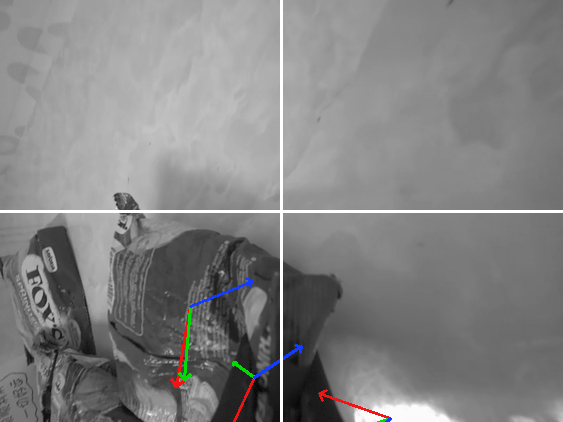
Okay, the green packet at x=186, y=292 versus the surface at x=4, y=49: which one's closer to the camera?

The green packet at x=186, y=292.

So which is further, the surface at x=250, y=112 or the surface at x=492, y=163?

The surface at x=250, y=112.

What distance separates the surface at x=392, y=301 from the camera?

0.093 m.

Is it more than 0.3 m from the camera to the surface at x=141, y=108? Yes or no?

No.

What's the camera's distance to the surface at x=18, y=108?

0.318 m.

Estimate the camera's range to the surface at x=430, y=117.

0.084 m.

